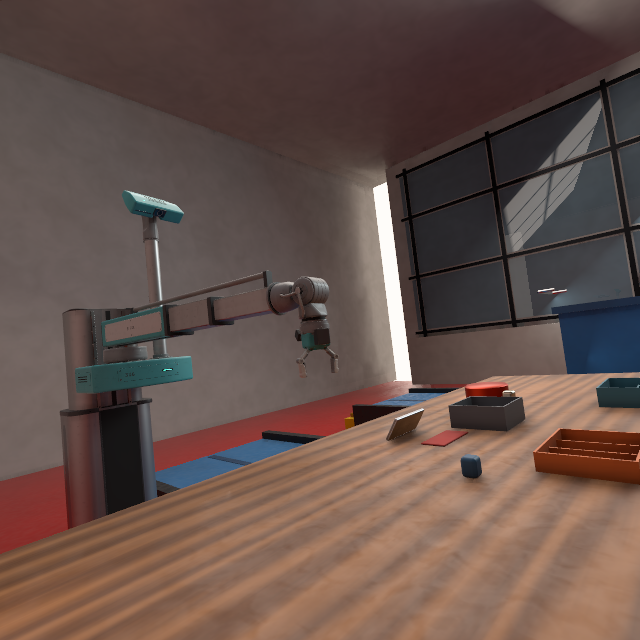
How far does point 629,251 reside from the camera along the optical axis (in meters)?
6.007

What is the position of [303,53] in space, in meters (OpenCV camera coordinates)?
(-0.220, -3.555, 5.268)

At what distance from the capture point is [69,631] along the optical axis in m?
0.331

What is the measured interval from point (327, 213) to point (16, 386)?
6.399 metres

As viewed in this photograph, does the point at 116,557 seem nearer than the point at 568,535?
No

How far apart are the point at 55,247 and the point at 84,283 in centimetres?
52.7

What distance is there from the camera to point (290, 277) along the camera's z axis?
25.198 feet

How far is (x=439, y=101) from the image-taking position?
22.007 ft

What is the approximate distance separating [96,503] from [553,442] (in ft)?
4.846

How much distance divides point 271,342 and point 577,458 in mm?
6719

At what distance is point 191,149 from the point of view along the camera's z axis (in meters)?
6.441

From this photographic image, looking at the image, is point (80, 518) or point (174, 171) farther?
point (174, 171)

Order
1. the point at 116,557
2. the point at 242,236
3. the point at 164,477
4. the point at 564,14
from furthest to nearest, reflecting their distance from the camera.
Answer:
the point at 242,236 > the point at 564,14 > the point at 164,477 > the point at 116,557

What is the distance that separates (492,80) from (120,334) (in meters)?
7.161

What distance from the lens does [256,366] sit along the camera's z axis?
22.409ft

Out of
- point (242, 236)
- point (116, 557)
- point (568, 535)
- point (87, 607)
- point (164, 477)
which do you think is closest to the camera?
point (87, 607)

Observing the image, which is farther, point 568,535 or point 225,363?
point 225,363

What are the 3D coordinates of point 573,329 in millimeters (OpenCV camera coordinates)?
(2859, 107, 4454)

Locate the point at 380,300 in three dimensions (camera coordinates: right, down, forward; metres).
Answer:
(1.501, -0.484, 9.796)

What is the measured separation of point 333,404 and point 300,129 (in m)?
4.956

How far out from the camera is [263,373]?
272.42 inches

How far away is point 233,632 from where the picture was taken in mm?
308

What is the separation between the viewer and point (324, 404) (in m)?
7.130
